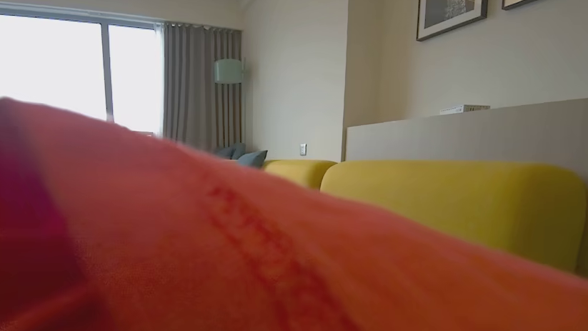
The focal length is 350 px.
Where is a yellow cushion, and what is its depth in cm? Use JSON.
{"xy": [508, 206], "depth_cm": 94.2}
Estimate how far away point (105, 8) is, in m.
3.32
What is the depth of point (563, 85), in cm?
134.3
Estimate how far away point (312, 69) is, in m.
2.53
